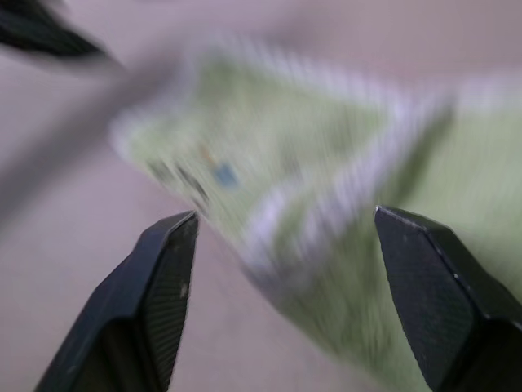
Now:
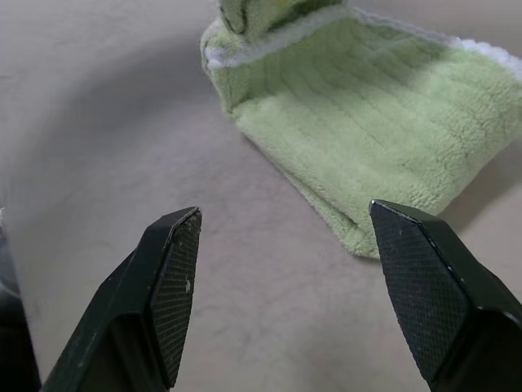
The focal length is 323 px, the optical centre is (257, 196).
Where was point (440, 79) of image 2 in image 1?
moved
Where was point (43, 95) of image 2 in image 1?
out of view
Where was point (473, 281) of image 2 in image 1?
on the gripper
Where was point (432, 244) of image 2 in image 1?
on the gripper
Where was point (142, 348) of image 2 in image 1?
on the gripper
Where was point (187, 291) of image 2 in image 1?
on the gripper
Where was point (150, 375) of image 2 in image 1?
on the gripper
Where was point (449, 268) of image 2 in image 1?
on the gripper
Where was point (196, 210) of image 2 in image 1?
on the gripper
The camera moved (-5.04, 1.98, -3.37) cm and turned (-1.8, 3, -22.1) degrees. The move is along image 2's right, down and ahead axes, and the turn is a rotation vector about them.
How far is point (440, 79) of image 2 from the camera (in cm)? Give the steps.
Same point in image 1: it moved, so can't triangulate
Depth by eye ≈ 17.9 cm
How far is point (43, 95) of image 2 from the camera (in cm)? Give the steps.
Same point in image 1: out of view, so can't triangulate
Depth by eye ≈ 24.9 cm
